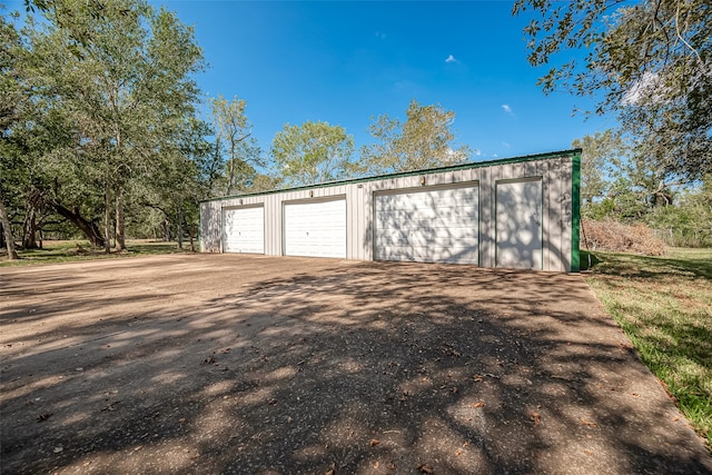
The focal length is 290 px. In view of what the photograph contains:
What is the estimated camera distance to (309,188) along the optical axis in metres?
11.6

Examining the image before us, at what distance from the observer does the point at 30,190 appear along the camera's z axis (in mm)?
15195

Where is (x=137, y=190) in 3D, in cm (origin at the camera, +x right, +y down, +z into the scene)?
(-1104, -236, 1442)

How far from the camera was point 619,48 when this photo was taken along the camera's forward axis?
4289 mm

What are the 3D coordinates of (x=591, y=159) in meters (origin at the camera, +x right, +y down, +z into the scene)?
(24.51, -8.11, 29.75)

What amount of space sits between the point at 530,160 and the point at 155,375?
28.0 ft

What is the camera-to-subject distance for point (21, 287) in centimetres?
616

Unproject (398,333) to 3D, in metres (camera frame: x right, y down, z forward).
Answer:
(0.46, 1.02, 3.06)

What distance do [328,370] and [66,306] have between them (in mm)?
4771

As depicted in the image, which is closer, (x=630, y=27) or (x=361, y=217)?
(x=630, y=27)

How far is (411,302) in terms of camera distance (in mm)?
4363

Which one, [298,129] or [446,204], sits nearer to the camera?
[446,204]

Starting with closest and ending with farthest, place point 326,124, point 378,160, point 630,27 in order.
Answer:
1. point 630,27
2. point 378,160
3. point 326,124

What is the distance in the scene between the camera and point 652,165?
287 inches

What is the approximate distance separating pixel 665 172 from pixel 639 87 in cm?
351

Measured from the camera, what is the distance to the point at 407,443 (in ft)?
4.88

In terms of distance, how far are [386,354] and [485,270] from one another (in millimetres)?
5765

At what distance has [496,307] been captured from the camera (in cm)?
398

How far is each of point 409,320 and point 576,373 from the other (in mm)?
1652

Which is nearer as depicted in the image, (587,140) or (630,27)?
(630,27)

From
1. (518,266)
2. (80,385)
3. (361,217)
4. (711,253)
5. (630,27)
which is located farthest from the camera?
(711,253)

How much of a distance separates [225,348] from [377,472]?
1.96m

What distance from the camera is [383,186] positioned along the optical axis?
9.87 meters
